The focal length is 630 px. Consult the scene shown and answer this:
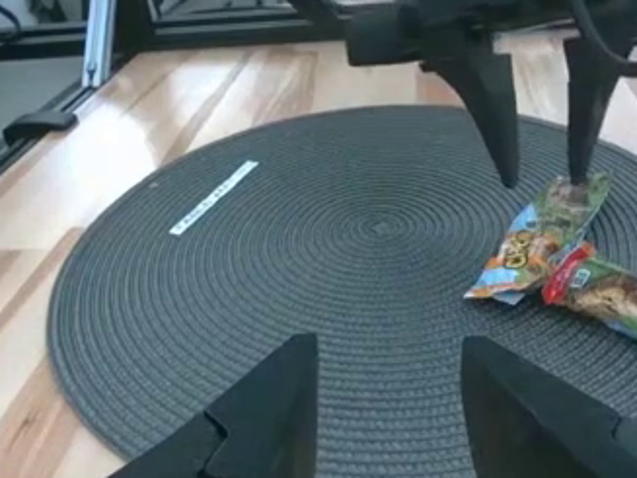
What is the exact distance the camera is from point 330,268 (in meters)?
0.347

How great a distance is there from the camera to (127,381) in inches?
11.46

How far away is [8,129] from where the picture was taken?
0.577 meters

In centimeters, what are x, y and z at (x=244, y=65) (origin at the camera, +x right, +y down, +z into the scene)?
(-7.8, -18.4, 68.0)

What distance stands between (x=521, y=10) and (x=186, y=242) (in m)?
0.224

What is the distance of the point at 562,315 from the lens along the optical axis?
0.966ft

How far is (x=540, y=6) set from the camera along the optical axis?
11.15 inches

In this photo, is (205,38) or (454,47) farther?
(205,38)

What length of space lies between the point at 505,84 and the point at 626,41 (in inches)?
2.44

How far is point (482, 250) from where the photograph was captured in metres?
0.346

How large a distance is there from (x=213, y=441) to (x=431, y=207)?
333 mm

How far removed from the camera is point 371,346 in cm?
29.3

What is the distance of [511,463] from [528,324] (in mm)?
222

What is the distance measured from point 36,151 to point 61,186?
90 mm

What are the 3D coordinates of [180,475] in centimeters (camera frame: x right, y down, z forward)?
(-1.3, 2.3, 6.1)

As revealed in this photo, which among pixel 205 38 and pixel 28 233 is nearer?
pixel 28 233

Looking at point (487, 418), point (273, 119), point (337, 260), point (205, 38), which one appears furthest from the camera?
point (205, 38)

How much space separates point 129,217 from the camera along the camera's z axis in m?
0.420

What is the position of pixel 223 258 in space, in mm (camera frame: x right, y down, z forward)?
(-54, 11, 365)

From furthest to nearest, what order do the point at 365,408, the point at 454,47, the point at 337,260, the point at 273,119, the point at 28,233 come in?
the point at 273,119 → the point at 28,233 → the point at 337,260 → the point at 454,47 → the point at 365,408

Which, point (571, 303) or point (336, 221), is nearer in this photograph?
point (571, 303)

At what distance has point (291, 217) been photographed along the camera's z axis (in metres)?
0.397

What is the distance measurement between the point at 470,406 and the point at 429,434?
15.9cm
